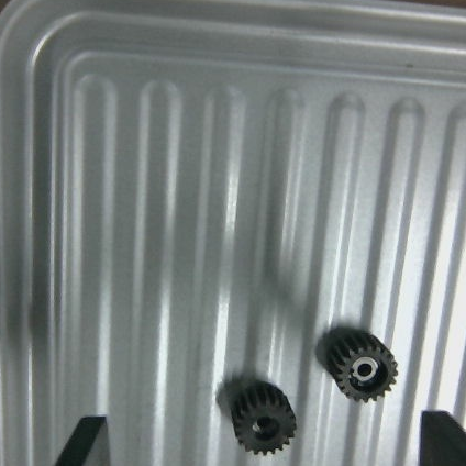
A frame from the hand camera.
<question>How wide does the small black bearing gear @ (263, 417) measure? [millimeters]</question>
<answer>21 mm</answer>
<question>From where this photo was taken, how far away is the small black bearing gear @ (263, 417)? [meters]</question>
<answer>0.178 m</answer>
